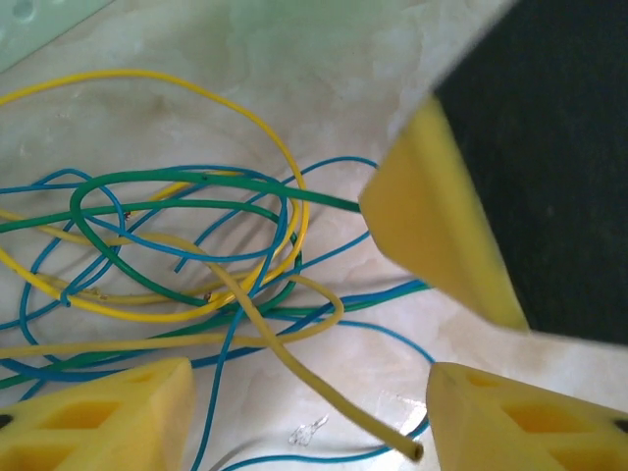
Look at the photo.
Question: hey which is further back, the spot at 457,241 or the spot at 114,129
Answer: the spot at 114,129

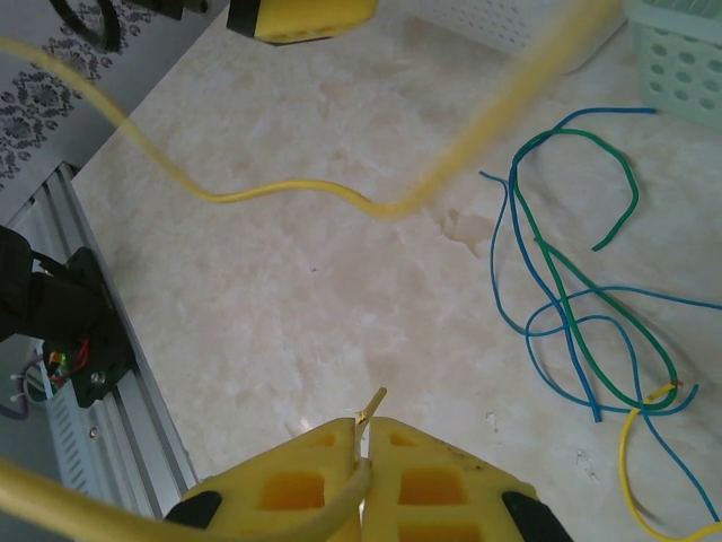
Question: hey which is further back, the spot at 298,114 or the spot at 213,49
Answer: the spot at 213,49

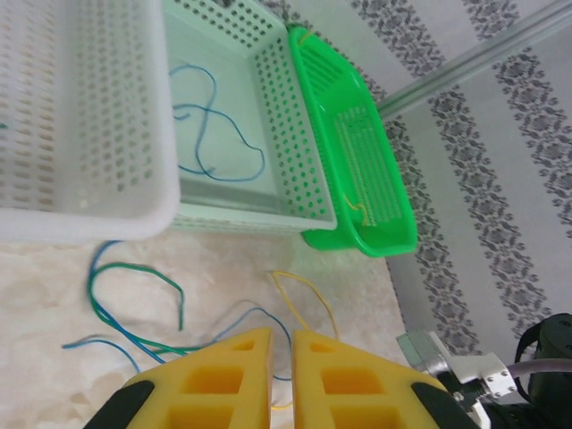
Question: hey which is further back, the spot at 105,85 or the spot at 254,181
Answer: the spot at 254,181

